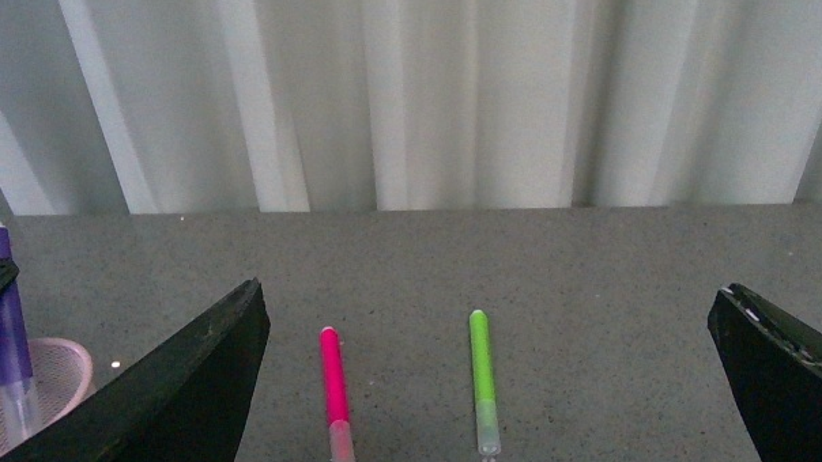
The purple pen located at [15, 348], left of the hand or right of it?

Left.

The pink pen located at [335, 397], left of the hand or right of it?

Left.

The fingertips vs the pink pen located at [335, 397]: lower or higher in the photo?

The fingertips are higher in the photo.

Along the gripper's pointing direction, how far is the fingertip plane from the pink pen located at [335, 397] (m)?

Roughly 0.19 metres.

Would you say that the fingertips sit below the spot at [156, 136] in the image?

Yes.

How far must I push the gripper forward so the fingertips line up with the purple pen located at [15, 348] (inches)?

Around 6 inches forward.

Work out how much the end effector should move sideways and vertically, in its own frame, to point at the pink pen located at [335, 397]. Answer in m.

The sideways and vertical offset from the gripper's axis to the pink pen located at [335, 397] is 0.08 metres left and 0.28 metres down.

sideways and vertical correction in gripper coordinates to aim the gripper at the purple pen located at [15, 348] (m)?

It's 0.27 metres left and 0.19 metres down in the gripper's frame.

